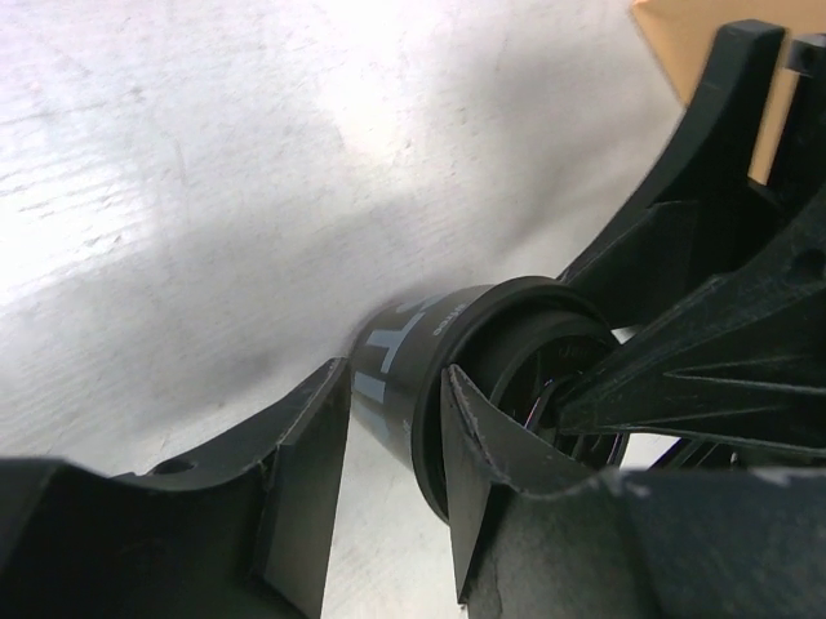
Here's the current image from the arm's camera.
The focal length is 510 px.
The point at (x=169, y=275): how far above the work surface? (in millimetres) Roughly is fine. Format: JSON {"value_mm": 0}
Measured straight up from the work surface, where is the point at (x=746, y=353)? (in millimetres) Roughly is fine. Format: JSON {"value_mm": 144}
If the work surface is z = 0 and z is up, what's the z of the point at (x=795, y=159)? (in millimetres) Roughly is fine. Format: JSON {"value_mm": 140}
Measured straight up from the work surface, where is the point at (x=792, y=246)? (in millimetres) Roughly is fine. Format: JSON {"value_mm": 157}
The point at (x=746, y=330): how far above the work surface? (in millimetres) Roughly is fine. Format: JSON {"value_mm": 146}
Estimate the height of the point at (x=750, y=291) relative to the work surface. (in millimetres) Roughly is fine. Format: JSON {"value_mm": 149}
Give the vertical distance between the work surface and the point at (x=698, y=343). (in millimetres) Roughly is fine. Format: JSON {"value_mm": 138}
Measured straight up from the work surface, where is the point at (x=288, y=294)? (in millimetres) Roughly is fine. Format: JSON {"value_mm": 0}
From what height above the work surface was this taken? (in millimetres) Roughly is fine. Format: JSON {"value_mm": 214}
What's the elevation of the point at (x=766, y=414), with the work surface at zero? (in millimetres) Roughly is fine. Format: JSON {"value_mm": 143}
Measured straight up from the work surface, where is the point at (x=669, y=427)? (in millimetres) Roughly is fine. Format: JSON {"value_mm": 125}
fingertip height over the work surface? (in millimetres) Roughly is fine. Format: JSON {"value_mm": 85}
